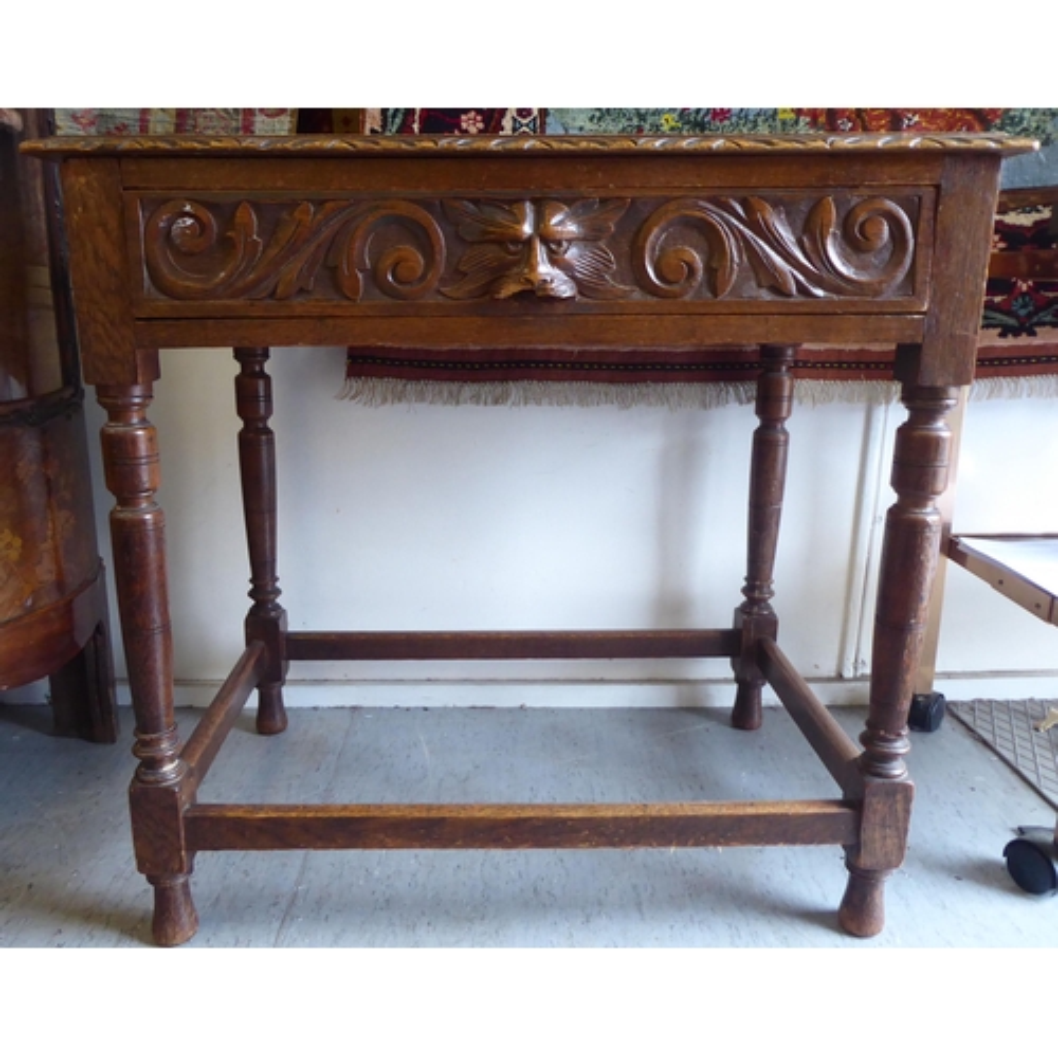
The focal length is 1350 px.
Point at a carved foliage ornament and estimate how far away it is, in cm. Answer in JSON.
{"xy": [525, 246], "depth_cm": 115.7}
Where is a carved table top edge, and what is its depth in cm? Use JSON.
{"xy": [555, 142], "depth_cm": 112.3}
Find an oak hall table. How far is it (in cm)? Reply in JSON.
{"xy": [502, 297], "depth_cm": 116.3}
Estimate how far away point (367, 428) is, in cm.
169.7
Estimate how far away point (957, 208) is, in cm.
115.5
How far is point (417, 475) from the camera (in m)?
1.716
